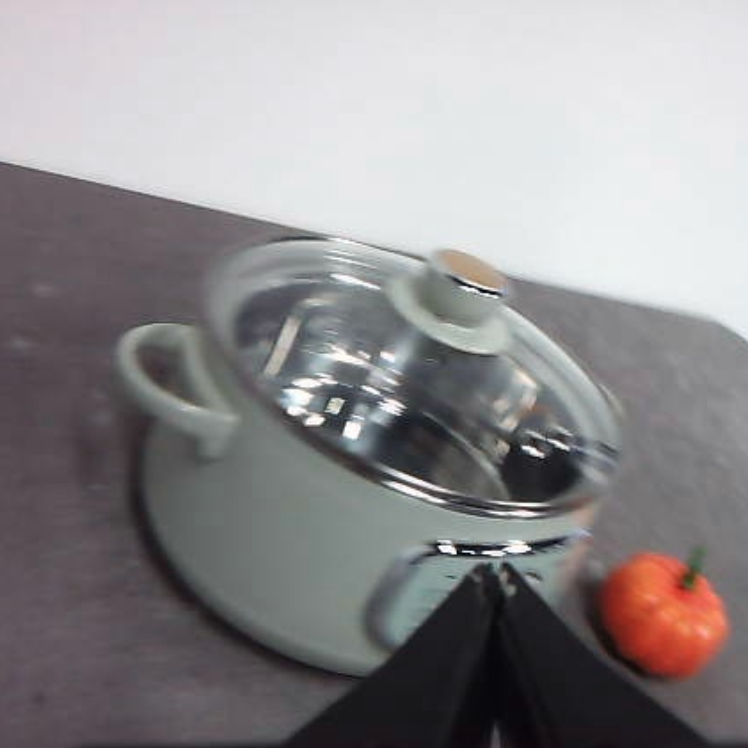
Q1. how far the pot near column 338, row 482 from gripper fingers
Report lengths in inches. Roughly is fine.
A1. 9 inches.

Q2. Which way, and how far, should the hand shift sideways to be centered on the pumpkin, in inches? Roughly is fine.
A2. Right 4 inches.

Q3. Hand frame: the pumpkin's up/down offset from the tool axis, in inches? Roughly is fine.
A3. Down 9 inches.

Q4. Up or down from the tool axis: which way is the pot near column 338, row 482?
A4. Down.

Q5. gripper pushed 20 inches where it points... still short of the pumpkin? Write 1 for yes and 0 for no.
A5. 0

